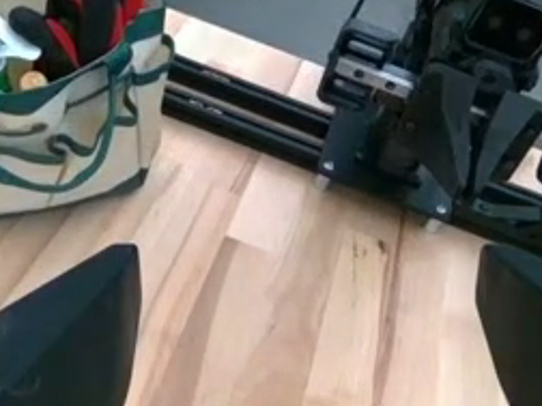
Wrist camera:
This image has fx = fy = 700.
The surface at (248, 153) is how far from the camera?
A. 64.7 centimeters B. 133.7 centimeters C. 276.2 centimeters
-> A
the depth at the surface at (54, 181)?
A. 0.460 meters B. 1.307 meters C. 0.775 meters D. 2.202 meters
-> A
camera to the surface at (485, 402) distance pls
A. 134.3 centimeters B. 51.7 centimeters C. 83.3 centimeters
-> B
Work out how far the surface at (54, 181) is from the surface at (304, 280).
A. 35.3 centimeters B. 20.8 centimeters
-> B
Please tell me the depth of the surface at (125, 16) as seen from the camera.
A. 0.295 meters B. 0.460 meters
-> B
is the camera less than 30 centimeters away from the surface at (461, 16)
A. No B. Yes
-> A
